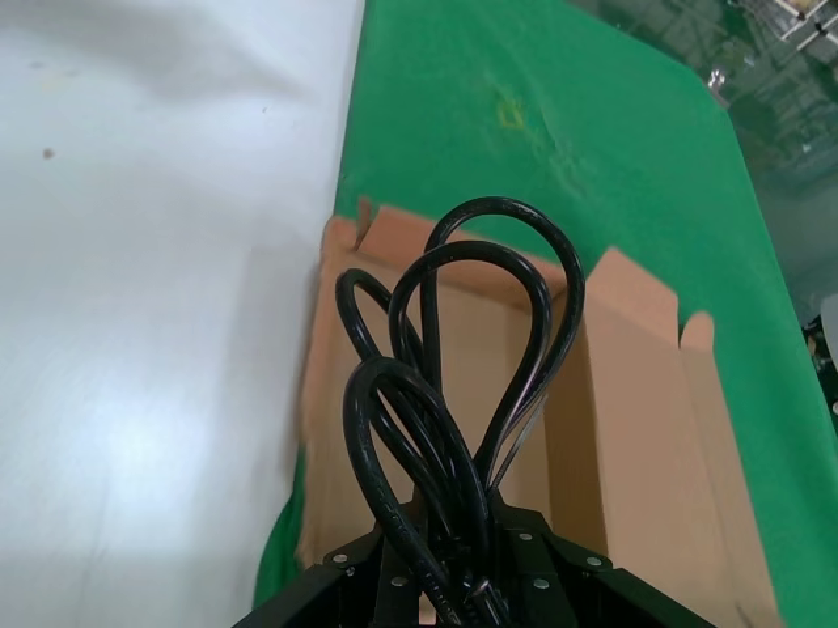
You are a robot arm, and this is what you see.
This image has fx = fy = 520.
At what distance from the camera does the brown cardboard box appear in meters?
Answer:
0.384
